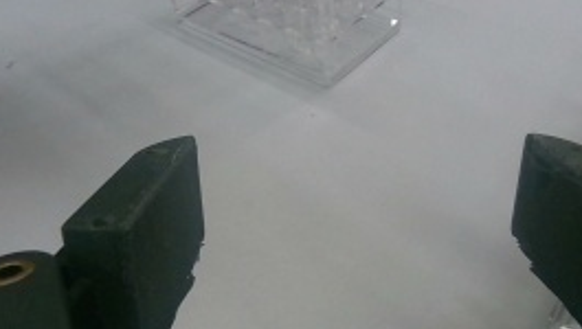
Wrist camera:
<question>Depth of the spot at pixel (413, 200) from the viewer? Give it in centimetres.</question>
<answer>Approximately 23.3 centimetres</answer>
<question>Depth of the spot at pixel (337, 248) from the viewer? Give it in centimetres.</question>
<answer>Approximately 21.9 centimetres</answer>
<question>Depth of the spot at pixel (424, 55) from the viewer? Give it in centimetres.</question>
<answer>Approximately 31.3 centimetres</answer>
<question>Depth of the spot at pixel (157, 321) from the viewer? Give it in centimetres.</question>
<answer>Approximately 7.8 centimetres</answer>
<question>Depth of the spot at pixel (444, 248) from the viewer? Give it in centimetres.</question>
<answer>Approximately 21.2 centimetres</answer>
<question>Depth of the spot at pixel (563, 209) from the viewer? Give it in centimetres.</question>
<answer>Approximately 8.2 centimetres</answer>
